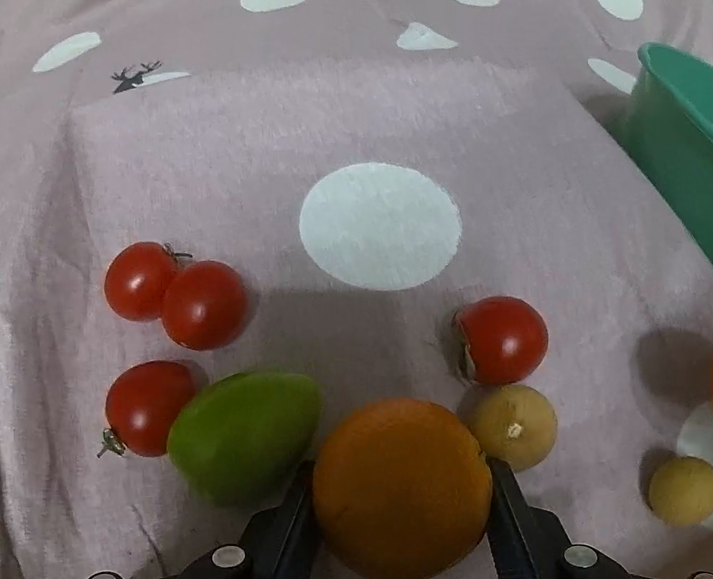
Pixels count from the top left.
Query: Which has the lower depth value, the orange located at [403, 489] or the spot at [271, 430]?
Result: The orange located at [403, 489]
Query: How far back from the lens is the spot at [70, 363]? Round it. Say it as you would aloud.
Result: Thirteen centimetres
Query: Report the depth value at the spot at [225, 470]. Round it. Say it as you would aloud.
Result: Ten centimetres
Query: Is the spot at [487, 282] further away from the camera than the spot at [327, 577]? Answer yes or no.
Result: Yes
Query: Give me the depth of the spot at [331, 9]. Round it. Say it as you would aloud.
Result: Thirty-three centimetres
